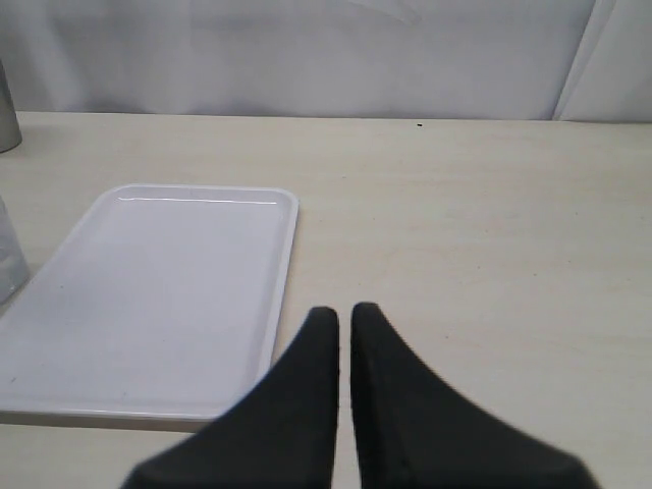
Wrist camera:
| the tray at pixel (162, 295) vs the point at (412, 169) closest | the tray at pixel (162, 295) |
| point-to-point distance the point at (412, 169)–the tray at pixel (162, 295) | 0.297 m |
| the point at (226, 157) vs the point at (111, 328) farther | the point at (226, 157) |
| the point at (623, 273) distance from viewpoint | 0.405 m |
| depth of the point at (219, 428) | 0.066 m |
